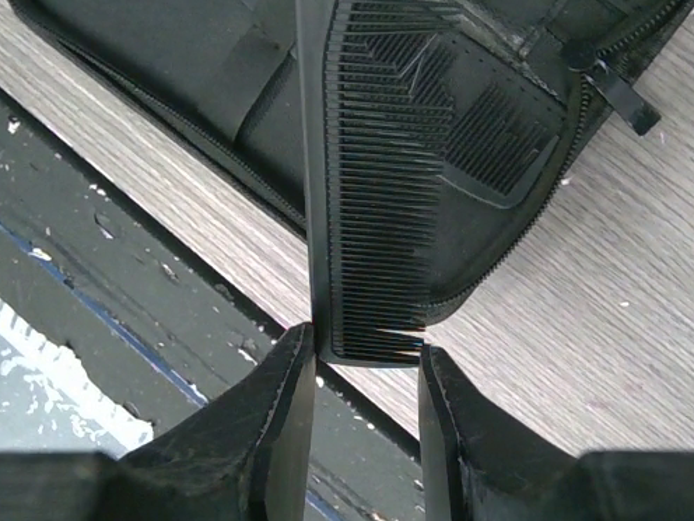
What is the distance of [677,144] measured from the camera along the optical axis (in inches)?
7.51

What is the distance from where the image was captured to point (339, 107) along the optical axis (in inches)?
4.61

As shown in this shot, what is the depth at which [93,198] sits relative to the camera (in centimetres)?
30.1

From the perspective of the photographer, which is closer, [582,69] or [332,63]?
[332,63]

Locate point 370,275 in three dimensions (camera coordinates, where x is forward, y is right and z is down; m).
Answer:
(0.136, 0.005, 0.003)

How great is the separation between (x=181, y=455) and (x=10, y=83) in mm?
286

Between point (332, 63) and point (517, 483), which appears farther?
point (332, 63)

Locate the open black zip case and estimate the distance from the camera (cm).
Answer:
(139, 34), 23.4 cm

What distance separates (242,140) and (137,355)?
0.484 feet

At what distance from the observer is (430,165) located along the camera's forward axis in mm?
122

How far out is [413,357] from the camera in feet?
0.478

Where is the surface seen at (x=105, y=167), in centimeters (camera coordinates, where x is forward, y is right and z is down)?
(29.4, -11.3, -4.3)

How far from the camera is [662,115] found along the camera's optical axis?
0.190 m

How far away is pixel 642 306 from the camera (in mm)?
209

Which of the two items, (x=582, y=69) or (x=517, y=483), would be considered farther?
(x=582, y=69)

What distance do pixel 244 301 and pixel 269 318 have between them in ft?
0.047

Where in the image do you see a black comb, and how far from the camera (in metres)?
(377, 160), 0.120 metres

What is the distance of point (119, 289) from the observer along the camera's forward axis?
1.030 feet

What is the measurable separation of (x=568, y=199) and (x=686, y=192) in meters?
0.038
